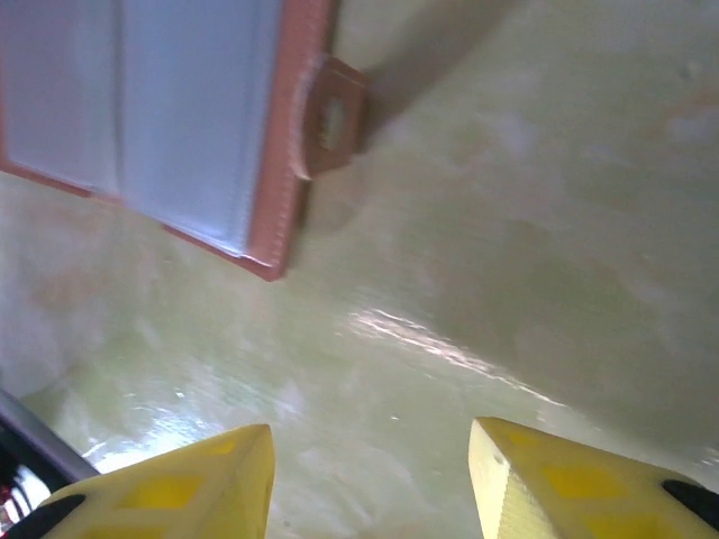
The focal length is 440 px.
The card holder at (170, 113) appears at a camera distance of 143 millimetres.
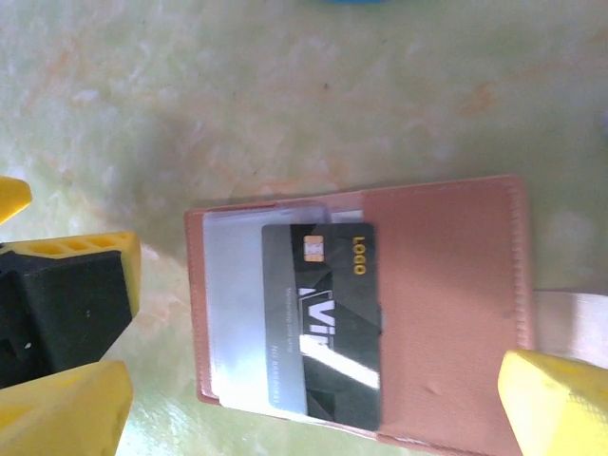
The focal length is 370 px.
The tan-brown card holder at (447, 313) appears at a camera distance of 143 millimetres.
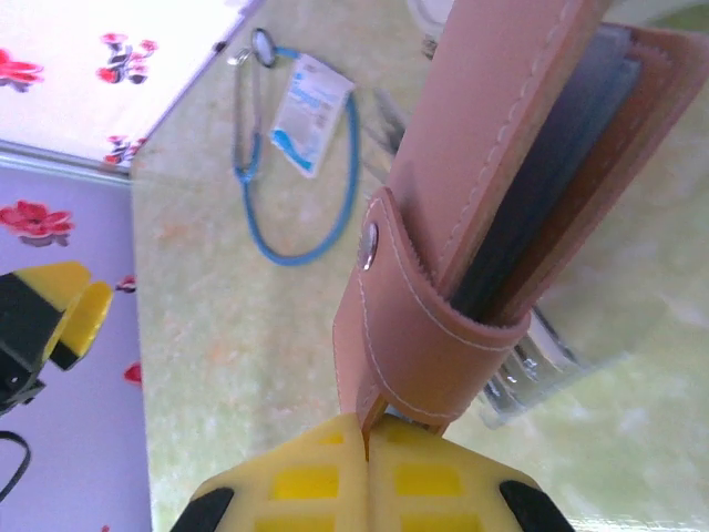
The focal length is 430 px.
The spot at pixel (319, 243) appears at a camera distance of 459 millimetres.
